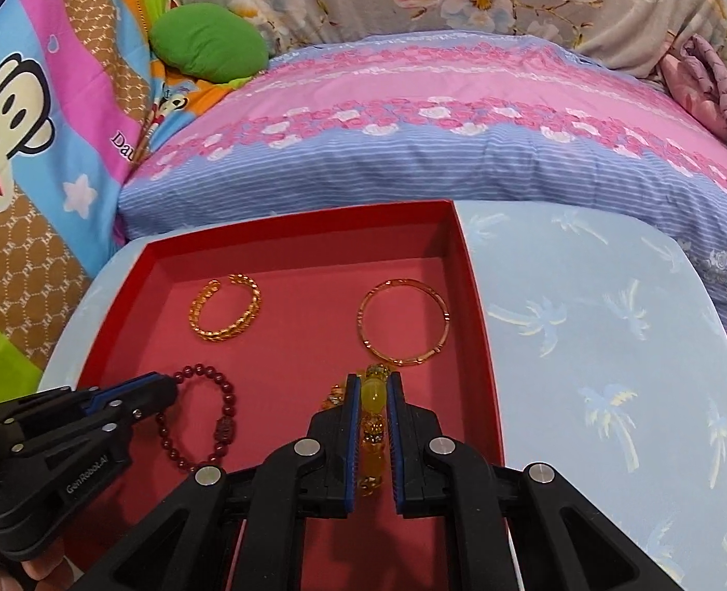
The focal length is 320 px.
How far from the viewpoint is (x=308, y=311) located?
0.688 feet

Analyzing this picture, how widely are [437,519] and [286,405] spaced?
10.1 centimetres

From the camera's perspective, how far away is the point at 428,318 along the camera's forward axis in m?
0.191

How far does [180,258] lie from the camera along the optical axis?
23.4 cm

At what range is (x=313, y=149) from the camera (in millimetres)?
297

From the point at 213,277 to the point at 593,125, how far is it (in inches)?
18.30

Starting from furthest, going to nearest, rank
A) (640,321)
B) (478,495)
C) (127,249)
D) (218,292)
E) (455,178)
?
(127,249) → (455,178) → (218,292) → (640,321) → (478,495)

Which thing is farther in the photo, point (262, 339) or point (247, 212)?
point (247, 212)

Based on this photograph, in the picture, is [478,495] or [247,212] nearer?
[478,495]

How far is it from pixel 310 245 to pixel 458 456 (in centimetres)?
17.6

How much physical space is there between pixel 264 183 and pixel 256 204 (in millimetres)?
31

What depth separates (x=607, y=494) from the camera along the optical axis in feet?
0.337

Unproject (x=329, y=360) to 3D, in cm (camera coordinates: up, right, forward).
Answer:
(-3.8, -2.0, 18.4)

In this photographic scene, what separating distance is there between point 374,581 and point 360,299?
0.543 ft

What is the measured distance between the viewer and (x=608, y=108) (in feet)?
1.122

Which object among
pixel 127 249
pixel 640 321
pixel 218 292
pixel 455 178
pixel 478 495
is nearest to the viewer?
pixel 478 495

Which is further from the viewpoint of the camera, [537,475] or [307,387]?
[307,387]

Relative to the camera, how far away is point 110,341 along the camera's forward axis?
17.7cm

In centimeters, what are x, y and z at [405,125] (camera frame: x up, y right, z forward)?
(17.9, 4.2, 30.4)

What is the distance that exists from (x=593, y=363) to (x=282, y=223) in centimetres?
21.4

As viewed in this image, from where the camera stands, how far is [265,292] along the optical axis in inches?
8.95

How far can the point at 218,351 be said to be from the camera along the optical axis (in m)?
0.201

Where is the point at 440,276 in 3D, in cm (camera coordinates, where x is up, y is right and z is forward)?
(1.3, 5.1, 21.0)
